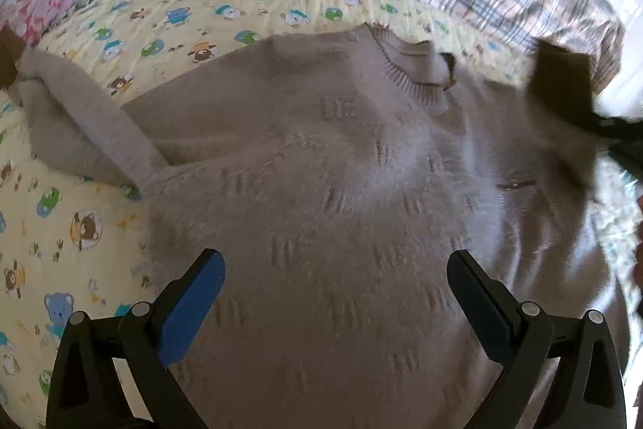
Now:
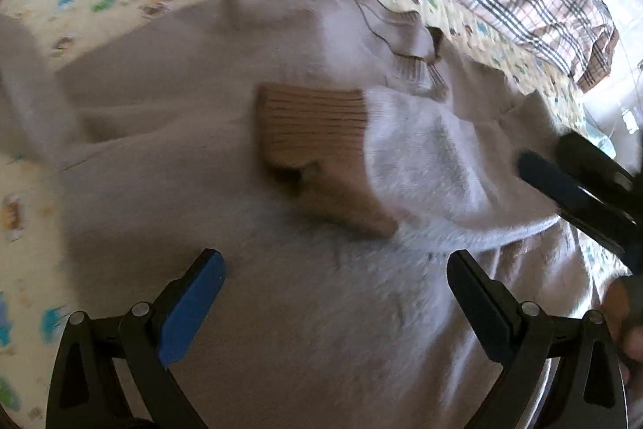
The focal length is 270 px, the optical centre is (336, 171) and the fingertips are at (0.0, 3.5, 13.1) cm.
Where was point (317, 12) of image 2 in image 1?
[343, 53]
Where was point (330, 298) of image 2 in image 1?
[372, 287]
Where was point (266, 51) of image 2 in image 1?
[305, 92]
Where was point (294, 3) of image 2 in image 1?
[323, 46]
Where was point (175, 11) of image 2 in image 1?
[220, 56]
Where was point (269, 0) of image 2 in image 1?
[302, 45]
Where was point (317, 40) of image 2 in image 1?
[346, 77]
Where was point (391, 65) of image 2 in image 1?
[412, 93]
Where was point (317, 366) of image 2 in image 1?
[359, 350]
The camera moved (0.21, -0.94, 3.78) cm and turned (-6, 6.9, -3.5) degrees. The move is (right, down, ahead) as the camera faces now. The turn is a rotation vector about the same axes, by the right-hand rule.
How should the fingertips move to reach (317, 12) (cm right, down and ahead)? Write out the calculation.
Match in image 1: (343, 53)
Lens distortion: too large to triangulate
Depth ≈ 20.2 cm
Right of the camera ≈ -1.6 cm
Down from the camera ≈ -13.6 cm
Offset = (right, down, depth) - fingertips = (-1.6, -13.6, 20.2) - (0.0, 3.5, 13.1) = (-1.6, -17.1, 7.1) cm
Between the fingers? no
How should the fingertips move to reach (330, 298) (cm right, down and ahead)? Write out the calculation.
Match in image 1: (372, 287)
Lens distortion: small
With the camera's turn undone = (372, 287) rotated by (6, -6.9, 3.5) degrees = (333, 255)
Disparity in y = 255 - 298 = -43 px
Pixels from centre = 255 - 171 = 84 px
Depth = (focal length × move down - pixels from centre × move ahead) / disparity = (270 × (-0.94) - 84 × 3.78) / (-43) = (-253.8 - 317.52) / (-43) = -571.32 / (-43) = 13.3 cm
Right of the camera ≈ -0.3 cm
Down from the camera ≈ 6.7 cm
Offset = (right, down, depth) - fingertips = (-0.3, 6.7, 13.3) - (0.0, 3.5, 13.1) = (-0.3, 3.2, 0.2) cm
Between the fingers? no
